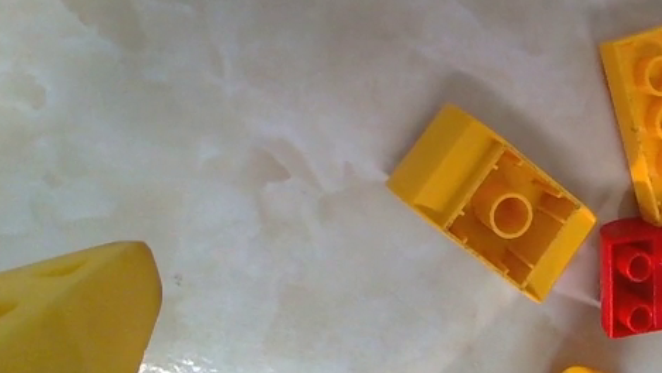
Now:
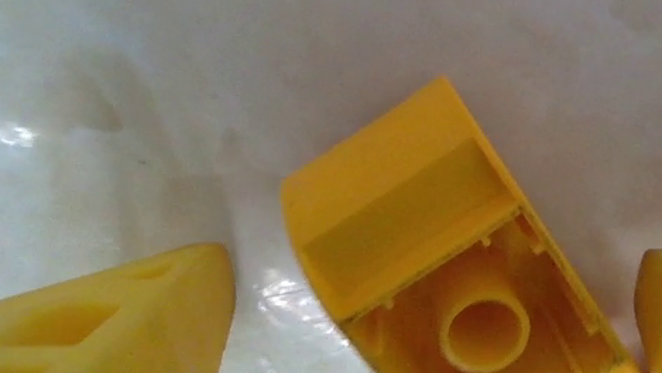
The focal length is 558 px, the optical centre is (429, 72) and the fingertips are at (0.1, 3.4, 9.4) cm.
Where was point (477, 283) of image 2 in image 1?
[499, 192]
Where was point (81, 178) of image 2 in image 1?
[274, 211]
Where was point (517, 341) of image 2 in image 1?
[527, 214]
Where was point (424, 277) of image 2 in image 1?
[474, 194]
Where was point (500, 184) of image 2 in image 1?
[493, 138]
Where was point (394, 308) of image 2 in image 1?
[465, 215]
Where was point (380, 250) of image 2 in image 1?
[450, 189]
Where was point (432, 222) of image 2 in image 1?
[469, 167]
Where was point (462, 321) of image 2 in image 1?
[498, 212]
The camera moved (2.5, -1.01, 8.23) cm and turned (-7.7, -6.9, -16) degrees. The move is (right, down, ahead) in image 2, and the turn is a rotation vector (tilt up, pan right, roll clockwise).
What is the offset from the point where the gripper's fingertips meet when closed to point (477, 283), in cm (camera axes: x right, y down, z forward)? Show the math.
In image 1: (499, 192)
Lens distortion: small
Without the rotation = (499, 192) rotated by (7.7, 6.9, 16) degrees = (540, 141)
Disparity in y = 141 − 283 = -142 px
Pixels from centre = 141 − 72 = 69 px
Depth = (focal length × move down − pixels from centre × move ahead) ÷ disparity = (558 × (-1.01) − 69 × 8.23) ÷ (-142) = (-563.58 − 567.87) ÷ (-142) = -1131.45 ÷ (-142) = 8.0 cm
Right of the camera = (x − centre x) × depth ÷ focal length = (477 − 429) × 8.0 ÷ 558 = 0.7 cm
Down from the camera = (y − centre y) × depth ÷ focal length = (283 − 72) × 8.0 ÷ 558 = 3.0 cm
From the fingertips = (right, down, depth) − fingertips = (0.7, 3.0, 8.0) − (0.1, 3.4, 9.4) = (0.6, -0.4, -1.4) cm
Would the fingertips close on that exact spot? yes
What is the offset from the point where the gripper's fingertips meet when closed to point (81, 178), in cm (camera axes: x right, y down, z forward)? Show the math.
In image 1: (274, 211)
Lens distortion: small
Without the rotation = (274, 211) rotated by (7.7, 6.9, 16) degrees = (325, 95)
Disparity in x = 325 − 81 = 244 px
Pixels from centre = 325 − 429 = -104 px
Depth = (focal length × move right − pixels from centre × move ahead) ÷ disparity = (558 × 2.5 − (-104) × 8.23) ÷ 244 = (1395 − (-855.92)) ÷ 244 = 2250.92 ÷ 244 = 9.2 cm
Right of the camera = (x − centre x) × depth ÷ focal length = (81 − 429) × 9.2 ÷ 558 = -5.7 cm
Down from the camera = (y − centre y) × depth ÷ focal length = (178 − 72) × 9.2 ÷ 558 = 1.7 cm
From the fingertips = (right, down, depth) − fingertips = (-5.7, 1.7, 9.2) − (0.1, 3.4, 9.4) = (-5.8, -1.7, -0.2) cm
Would the fingertips close on that exact spot? no
